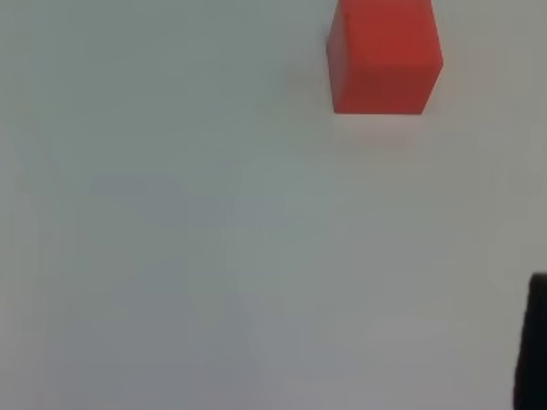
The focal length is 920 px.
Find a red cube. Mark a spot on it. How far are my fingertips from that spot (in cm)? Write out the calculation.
Where the fingertips would meet: pixel (221, 304), depth ~ 12.4 cm
Red cube: pixel (381, 46), depth ~ 38.8 cm
Ahead = object depth - fingertip depth = 38.8 - 12.4 = 26.4 cm
Right of the fingertips ~ 7.5 cm
Down from the fingertips ~ -4.4 cm
Straight-line distance = sqrt(ahead**2 + right**2 + down**2) = sqrt(26.4**2 + 7.5**2 + (-4.4)**2) = 27.8 cm
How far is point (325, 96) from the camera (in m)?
0.42
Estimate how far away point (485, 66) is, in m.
0.44
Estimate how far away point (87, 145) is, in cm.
39.8
